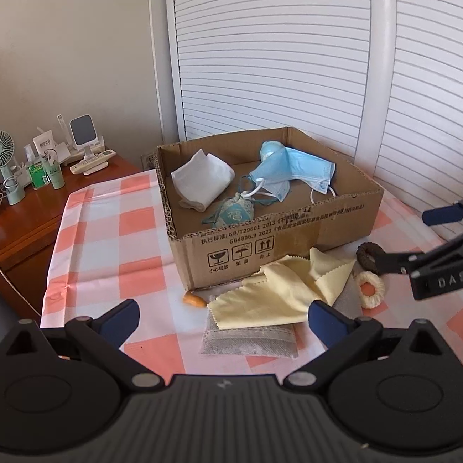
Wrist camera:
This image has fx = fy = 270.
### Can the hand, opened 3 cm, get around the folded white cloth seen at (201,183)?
no

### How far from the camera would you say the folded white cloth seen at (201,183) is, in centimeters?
37.2 cm

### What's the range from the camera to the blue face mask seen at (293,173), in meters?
0.402 m

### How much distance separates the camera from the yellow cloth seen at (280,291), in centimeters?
25.1 cm

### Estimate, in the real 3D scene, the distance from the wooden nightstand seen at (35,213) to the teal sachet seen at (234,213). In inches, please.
20.2 in

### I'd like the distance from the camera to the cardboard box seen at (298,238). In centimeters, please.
27.6 cm

